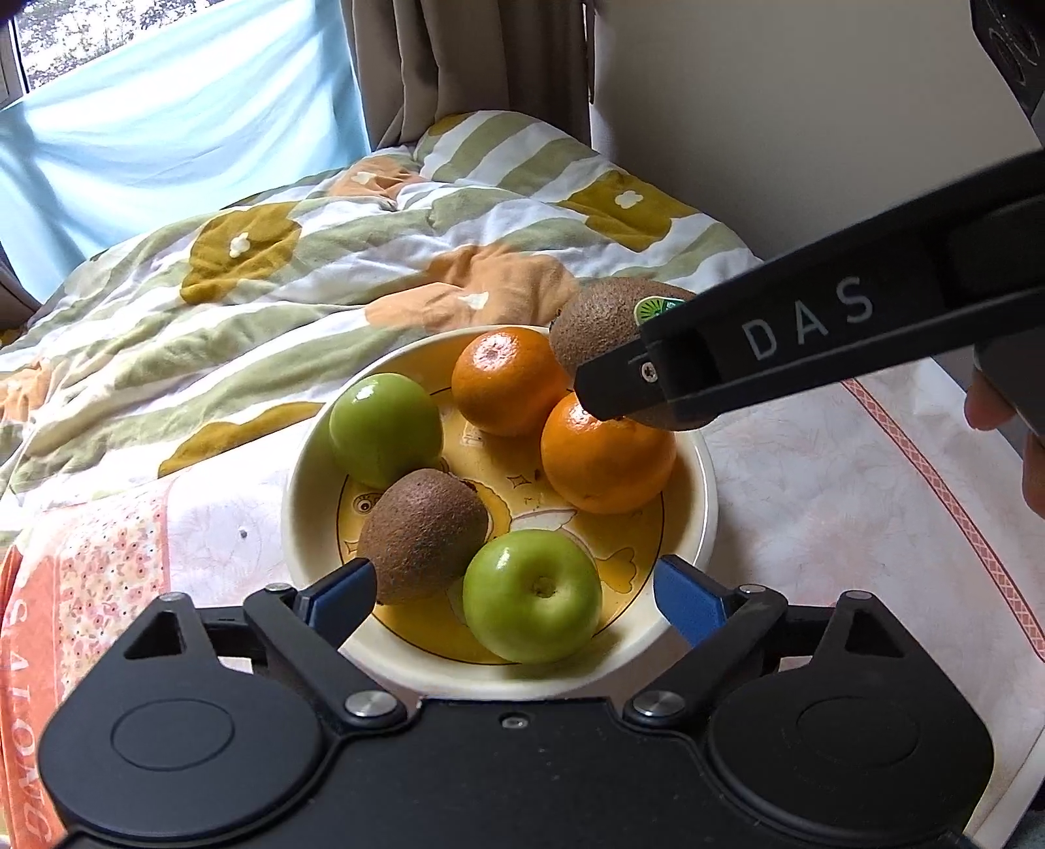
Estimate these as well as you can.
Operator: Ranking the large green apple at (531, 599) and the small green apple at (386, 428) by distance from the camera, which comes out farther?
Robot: small green apple
